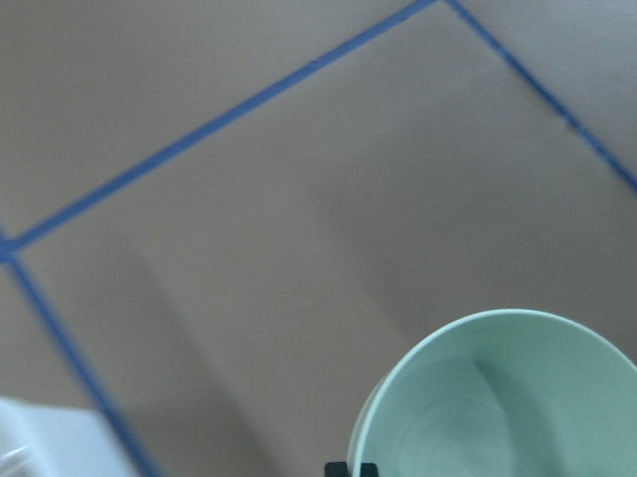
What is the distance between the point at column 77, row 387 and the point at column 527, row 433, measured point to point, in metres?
The point at column 77, row 387 and the point at column 527, row 433 are 0.289 metres apart.
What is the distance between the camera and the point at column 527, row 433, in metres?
Measured from the camera, the point at column 527, row 433 is 0.212 metres away.
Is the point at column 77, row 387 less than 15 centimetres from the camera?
nope
